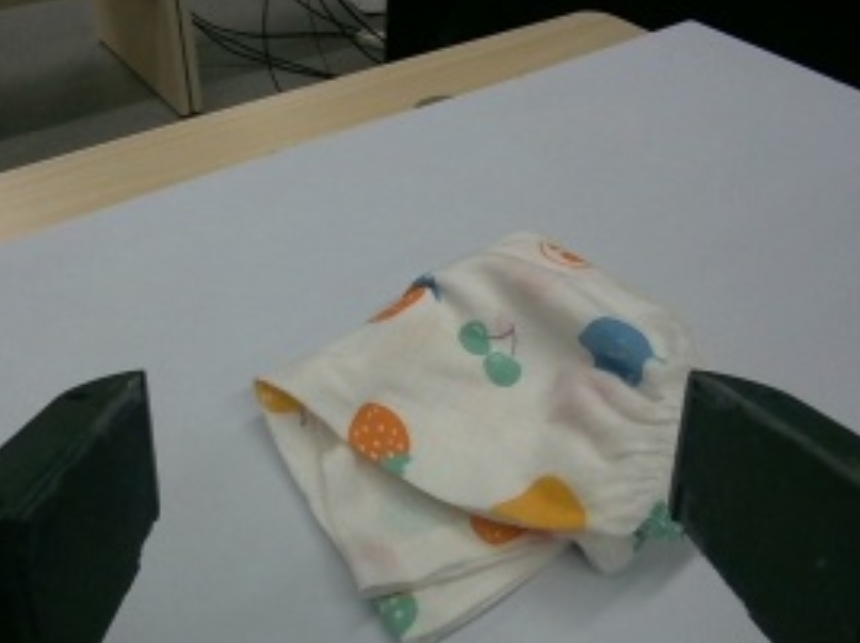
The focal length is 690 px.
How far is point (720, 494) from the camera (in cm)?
9.0
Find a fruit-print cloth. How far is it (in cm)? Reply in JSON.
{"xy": [477, 423], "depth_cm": 25.4}
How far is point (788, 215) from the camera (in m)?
0.380
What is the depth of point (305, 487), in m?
0.244
